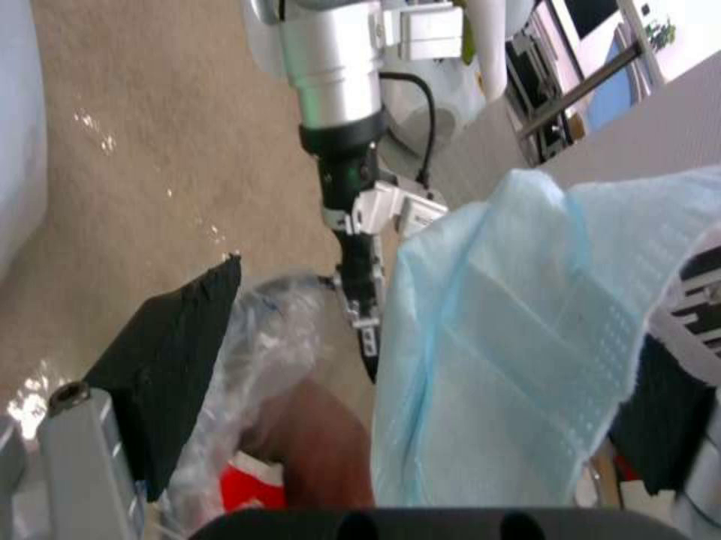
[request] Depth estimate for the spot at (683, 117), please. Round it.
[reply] approx. 1.5 m
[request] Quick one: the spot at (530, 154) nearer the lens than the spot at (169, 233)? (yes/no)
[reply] no
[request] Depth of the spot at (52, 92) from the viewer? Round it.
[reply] approx. 0.5 m
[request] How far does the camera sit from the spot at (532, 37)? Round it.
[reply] approx. 2.6 m
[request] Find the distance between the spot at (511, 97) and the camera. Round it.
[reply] approx. 2.6 m
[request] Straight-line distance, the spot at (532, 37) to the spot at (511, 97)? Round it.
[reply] approx. 0.4 m
